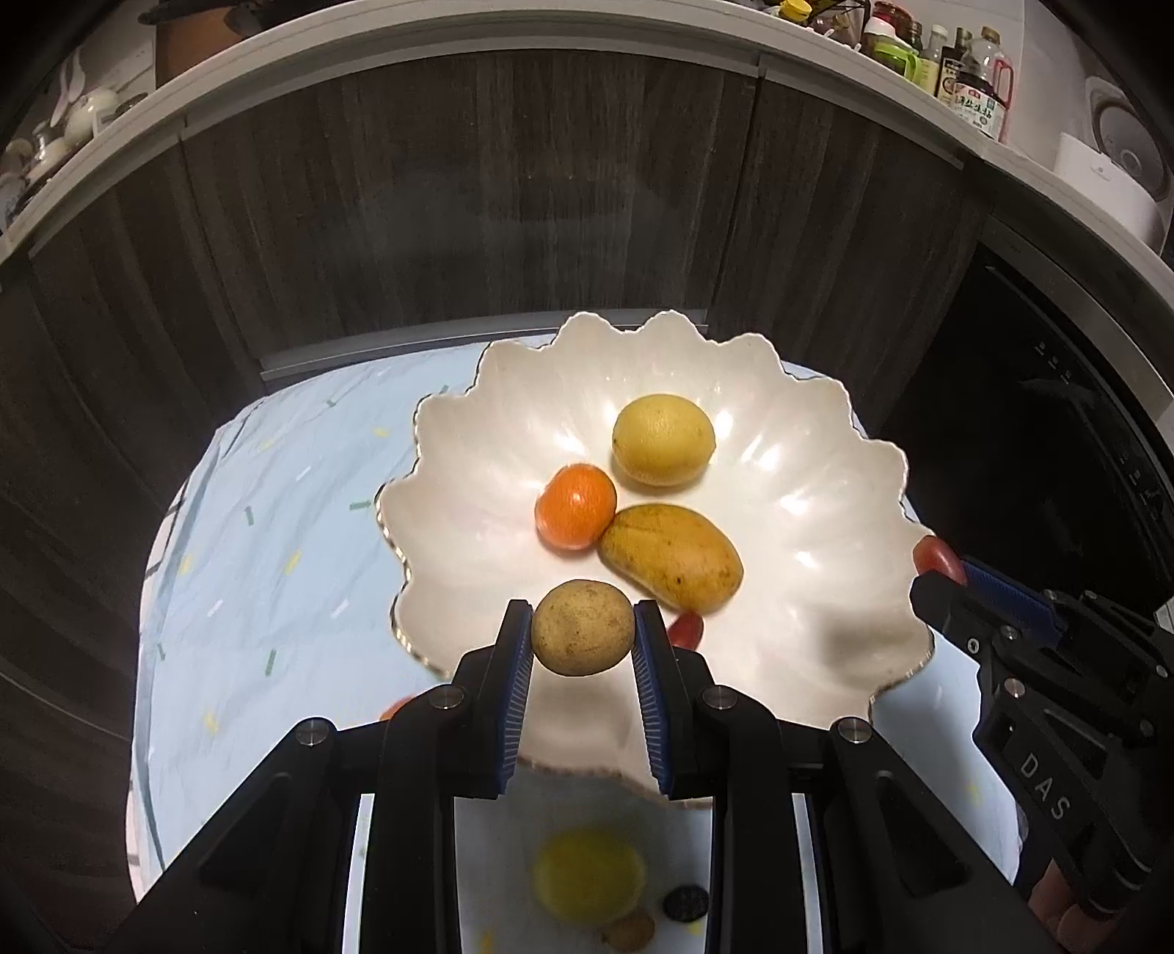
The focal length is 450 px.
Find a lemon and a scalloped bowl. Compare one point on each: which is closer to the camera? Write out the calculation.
Lemon: pixel (662, 439), depth ≈ 24.2 cm
Scalloped bowl: pixel (817, 630), depth ≈ 21.7 cm
Comparison: 21.7 < 24.2
Closer to the camera: scalloped bowl
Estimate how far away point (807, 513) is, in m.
0.27
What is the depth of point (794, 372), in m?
0.36
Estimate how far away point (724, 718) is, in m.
0.07
